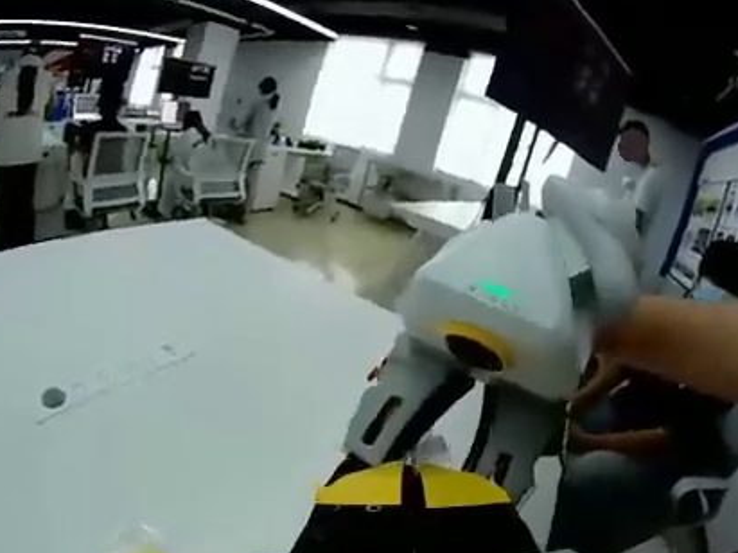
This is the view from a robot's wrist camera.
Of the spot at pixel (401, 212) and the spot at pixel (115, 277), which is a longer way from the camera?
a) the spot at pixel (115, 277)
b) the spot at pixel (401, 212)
b)
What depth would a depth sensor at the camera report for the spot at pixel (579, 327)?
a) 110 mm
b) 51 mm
a)
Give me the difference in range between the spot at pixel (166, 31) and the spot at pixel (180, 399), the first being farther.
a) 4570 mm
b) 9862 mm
a)
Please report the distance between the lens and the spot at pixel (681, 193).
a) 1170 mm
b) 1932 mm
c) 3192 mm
c)
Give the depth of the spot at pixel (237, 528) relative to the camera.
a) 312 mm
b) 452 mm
a)
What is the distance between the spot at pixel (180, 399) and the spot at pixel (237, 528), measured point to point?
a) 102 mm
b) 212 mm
b)
